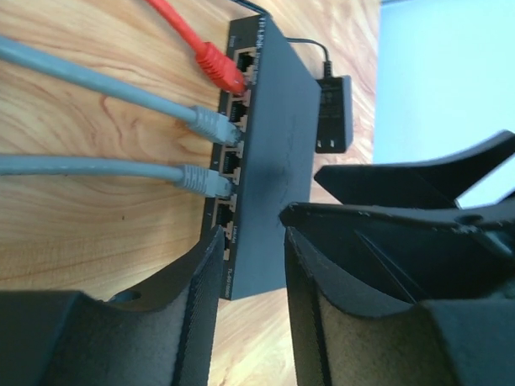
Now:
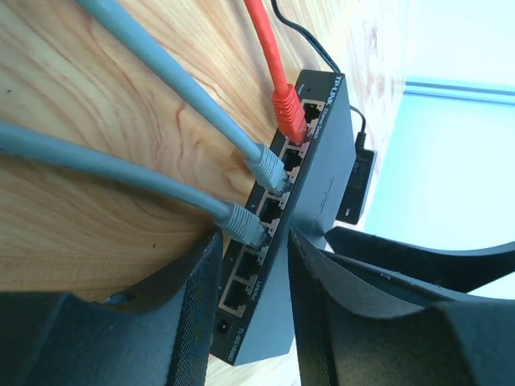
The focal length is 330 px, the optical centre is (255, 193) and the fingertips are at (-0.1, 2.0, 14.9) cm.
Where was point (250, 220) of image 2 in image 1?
[208, 175]
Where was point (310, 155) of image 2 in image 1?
[254, 102]
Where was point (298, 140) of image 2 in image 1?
[238, 90]
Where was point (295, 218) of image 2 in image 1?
[258, 162]
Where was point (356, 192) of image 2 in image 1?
[336, 121]
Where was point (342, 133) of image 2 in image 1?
[288, 70]
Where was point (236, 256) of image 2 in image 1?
[212, 210]
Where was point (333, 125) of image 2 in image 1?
[273, 66]
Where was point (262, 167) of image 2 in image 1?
[202, 126]
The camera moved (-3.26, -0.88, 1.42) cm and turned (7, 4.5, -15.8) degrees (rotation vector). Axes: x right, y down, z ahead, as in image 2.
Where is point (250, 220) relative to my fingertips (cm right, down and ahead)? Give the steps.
Same point in image 1: (208, 175)
Lens distortion: small
With the camera's turn undone = (208, 175) rotated by (-7, -4.5, 15.8) degrees = (183, 199)
Parallax in x = 183 - 250 = -67 px
Pixels from centre = 183 - 255 = -72 px
Depth = (focal length * move right - pixels from centre * move ahead) / parallax = (330 * (-3.26) - (-72) * 1.42) / (-67) = (-1075.8 - (-102.24)) / (-67) = -973.56 / (-67) = 14.5 cm
Right of the camera = (x - centre x) * depth / focal length = (250 - 255) * 14.5 / 330 = -0.2 cm
Down from the camera = (y - centre y) * depth / focal length = (220 - 193) * 14.5 / 330 = 1.2 cm
From the fingertips = (right, down, depth) - fingertips = (-0.2, 1.2, 14.5) - (-0.1, 2.0, 14.9) = (-0.1, -0.8, -0.4) cm
Is that point where the fingertips would close? yes
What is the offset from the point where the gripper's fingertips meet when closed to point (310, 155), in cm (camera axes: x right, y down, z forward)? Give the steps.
Same point in image 1: (254, 102)
Lens distortion: small
With the camera's turn undone = (254, 102) rotated by (-7, -4.5, 15.8) degrees = (247, 143)
Parallax in x = 247 - 310 = -63 px
Pixels from centre = 247 - 255 = -8 px
Depth = (focal length * move right - pixels from centre * move ahead) / parallax = (330 * (-3.26) - (-8) * 1.42) / (-63) = (-1075.8 - (-11.36)) / (-63) = -1064.44 / (-63) = 16.9 cm
Right of the camera = (x - centre x) * depth / focal length = (310 - 255) * 16.9 / 330 = 2.8 cm
Down from the camera = (y - centre y) * depth / focal length = (155 - 193) * 16.9 / 330 = -1.9 cm
From the fingertips = (right, down, depth) - fingertips = (2.8, -1.9, 16.9) - (-0.1, 2.0, 14.9) = (2.9, -3.9, 2.0) cm
Is that point where the fingertips would close? no
